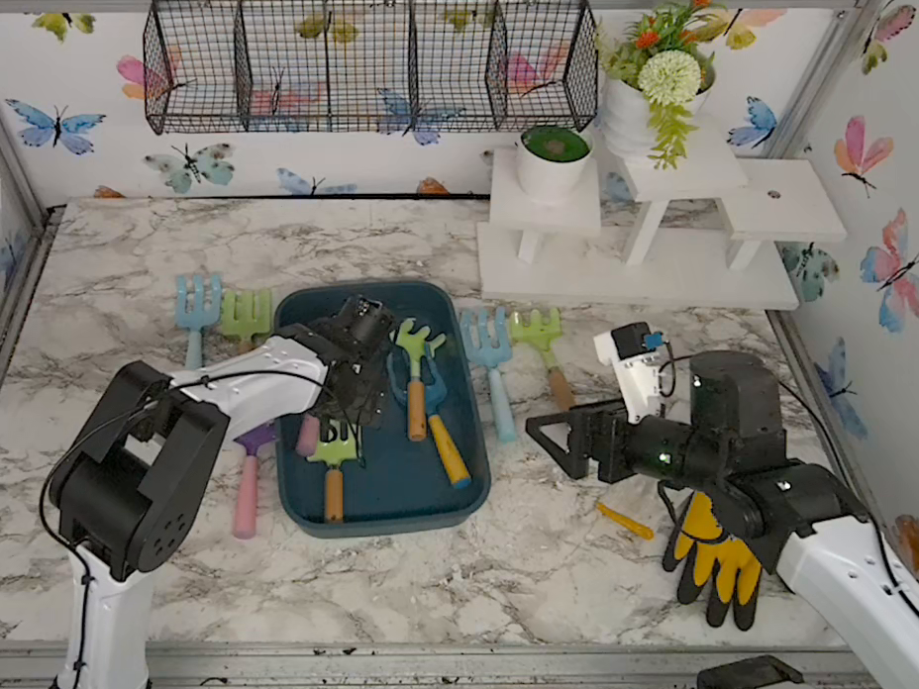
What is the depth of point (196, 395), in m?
0.559
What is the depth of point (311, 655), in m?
0.838
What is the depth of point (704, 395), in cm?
62.9
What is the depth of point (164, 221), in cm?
122.9
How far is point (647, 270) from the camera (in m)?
1.140
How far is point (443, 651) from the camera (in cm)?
83.9
